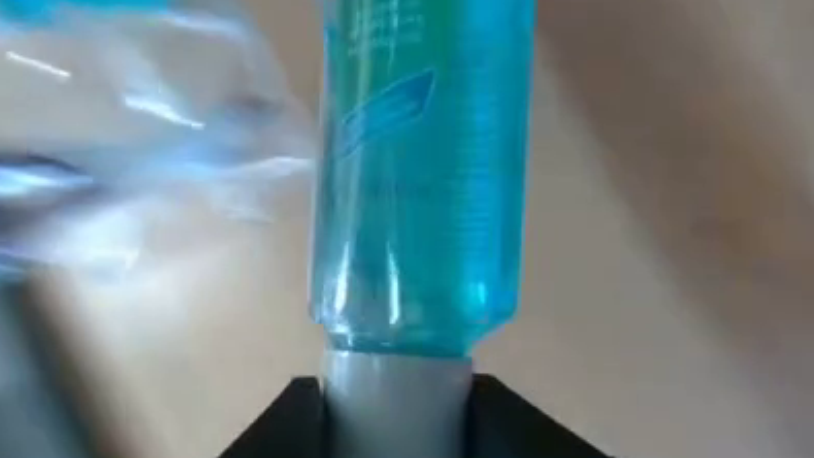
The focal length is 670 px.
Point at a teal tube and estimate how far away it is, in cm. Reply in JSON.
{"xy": [417, 135], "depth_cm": 8.8}
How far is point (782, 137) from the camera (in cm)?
16.7
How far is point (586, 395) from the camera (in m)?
0.217
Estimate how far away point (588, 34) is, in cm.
18.6
